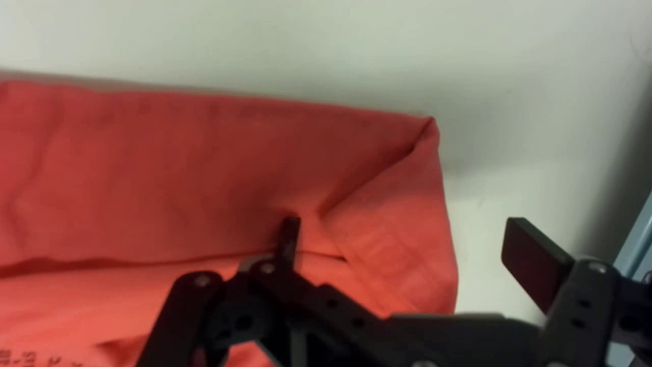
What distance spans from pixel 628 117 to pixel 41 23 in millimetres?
260

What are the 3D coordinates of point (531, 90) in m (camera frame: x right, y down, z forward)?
(0.094, -0.044, 0.174)

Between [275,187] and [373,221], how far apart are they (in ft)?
0.14

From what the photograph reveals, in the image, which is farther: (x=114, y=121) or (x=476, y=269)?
(x=476, y=269)

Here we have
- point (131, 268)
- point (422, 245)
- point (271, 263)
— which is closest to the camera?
point (271, 263)

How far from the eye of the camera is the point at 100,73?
4.85 inches

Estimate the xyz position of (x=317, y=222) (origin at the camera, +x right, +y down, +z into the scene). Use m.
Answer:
(-0.005, 0.016, 0.160)

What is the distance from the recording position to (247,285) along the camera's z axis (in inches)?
4.45

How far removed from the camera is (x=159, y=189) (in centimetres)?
13.7

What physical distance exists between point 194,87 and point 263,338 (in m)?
0.09

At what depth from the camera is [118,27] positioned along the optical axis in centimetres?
11.9

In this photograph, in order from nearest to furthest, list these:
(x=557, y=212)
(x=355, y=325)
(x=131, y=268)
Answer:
(x=355, y=325)
(x=131, y=268)
(x=557, y=212)

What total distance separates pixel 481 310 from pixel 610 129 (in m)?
0.13

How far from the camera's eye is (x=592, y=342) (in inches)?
3.09

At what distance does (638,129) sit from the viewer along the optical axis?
8.02 inches

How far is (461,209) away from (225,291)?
130 mm

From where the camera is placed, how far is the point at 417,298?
17.2 cm

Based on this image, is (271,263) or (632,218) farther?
(632,218)

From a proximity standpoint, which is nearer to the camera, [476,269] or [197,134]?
[197,134]

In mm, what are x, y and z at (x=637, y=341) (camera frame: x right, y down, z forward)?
(94, 48, 114)

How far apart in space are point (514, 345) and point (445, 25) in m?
0.12

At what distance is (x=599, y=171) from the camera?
209 mm

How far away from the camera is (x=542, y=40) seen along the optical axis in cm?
16.4
